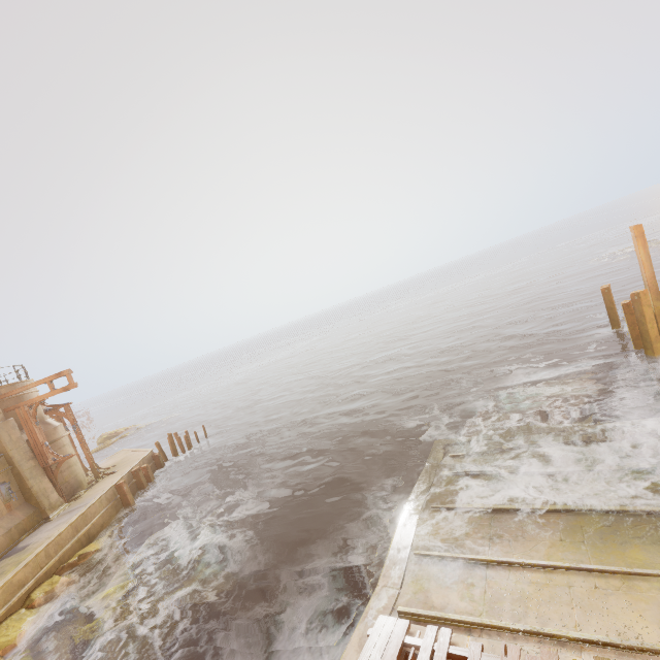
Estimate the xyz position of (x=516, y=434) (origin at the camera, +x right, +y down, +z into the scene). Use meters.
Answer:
(6.61, 3.71, 11.71)

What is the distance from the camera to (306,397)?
3120 cm

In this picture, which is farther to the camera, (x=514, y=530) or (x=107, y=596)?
(x=107, y=596)

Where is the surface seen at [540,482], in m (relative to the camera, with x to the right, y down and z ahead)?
(5.72, 4.13, 8.95)

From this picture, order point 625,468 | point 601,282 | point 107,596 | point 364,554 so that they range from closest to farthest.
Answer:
1. point 625,468
2. point 364,554
3. point 107,596
4. point 601,282

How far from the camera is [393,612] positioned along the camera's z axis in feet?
22.2

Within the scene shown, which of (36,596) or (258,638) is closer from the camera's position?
(258,638)

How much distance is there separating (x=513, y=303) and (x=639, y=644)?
126ft

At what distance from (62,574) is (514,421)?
62.1 ft

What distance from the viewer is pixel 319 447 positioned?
18.9m

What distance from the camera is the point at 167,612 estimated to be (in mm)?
9750

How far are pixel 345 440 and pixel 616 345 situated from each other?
600 inches

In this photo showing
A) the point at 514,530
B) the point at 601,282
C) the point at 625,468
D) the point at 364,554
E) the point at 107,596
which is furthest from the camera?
the point at 601,282

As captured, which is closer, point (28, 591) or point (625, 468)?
point (625, 468)

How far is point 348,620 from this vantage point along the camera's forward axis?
7828mm

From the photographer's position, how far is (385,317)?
79.8 meters

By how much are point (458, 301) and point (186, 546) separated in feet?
179

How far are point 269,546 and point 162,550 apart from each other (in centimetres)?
531

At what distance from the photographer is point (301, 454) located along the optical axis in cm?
1883

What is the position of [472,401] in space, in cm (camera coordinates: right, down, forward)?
(749, 376, 1730)

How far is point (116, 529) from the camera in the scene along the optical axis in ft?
55.6

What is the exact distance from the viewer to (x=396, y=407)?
20.4 m

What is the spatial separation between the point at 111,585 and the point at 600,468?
16579mm
